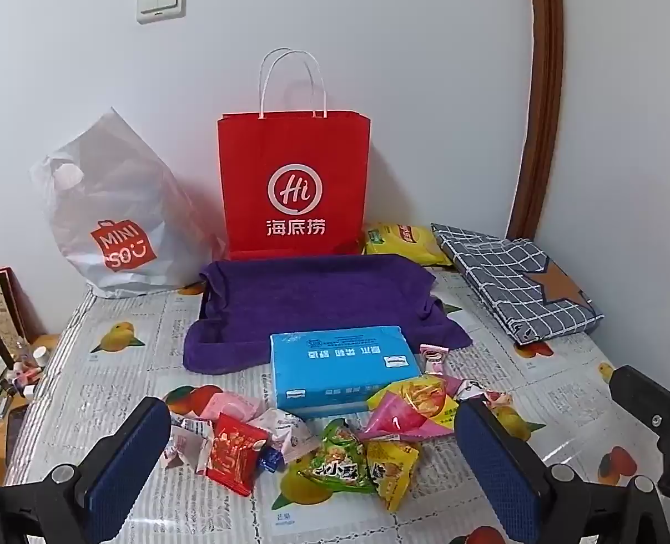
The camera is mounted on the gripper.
what is distance of the green packet located at <340, 464> to the camera
Report lengths in centimeters. No need to be exact.
26 cm

distance from the folded checked cloth located at <514, 279> to the pink-yellow bag located at <417, 406> (centimeters)? No need to be exact.
43 cm

Along the viewing direction, how far away is pixel <311, 115> (centimeters)? No need to be exact.
51 cm

The folded checked cloth located at <514, 279> is further than the white Miniso plastic bag located at <120, 229> by how much (centimeters)? No need to be exact.
17 cm

How far is the yellow chip bag located at <403, 243> from the red packet located at <233, 453> (centimeters)? No need to be exact.
49 cm

Figure out whether the red paper bag located at <295, 184> or the blue tissue pack located at <344, 376> is nearer the camera.
the blue tissue pack

Can you tell if the purple towel located at <314, 301> is more than 120 cm away from the camera? (yes/no)
no

